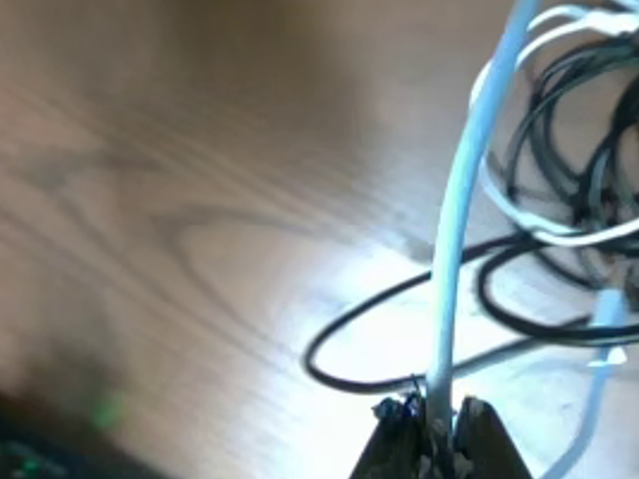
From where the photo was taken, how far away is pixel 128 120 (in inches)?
18.76

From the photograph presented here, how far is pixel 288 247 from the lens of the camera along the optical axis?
0.451 metres

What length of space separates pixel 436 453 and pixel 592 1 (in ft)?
1.102

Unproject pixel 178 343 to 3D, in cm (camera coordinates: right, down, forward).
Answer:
(-8.3, 6.3, 49.3)

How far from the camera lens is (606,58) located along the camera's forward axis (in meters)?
0.363

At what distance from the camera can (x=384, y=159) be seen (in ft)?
1.373

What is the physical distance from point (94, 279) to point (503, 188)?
10.42 inches

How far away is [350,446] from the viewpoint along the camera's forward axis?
1.511 ft

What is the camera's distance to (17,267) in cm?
53.0

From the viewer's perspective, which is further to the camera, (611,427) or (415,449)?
(611,427)

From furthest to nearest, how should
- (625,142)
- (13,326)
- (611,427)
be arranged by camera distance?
(13,326), (611,427), (625,142)

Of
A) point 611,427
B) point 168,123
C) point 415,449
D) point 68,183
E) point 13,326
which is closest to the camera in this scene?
point 415,449

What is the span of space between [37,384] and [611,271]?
0.376m

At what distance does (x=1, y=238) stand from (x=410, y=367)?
281 mm

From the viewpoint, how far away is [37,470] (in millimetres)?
523

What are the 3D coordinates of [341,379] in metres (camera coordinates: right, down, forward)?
(0.014, 0.080, 0.454)

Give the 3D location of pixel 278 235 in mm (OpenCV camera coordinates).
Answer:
(-21, -3, 452)

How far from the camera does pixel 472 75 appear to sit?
0.391m

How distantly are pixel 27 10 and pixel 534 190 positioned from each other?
32.5 cm

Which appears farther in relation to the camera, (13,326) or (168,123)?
(13,326)

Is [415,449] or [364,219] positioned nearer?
[415,449]

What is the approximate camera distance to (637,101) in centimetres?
36.0

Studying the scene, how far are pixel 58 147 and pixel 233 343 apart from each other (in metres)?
0.163
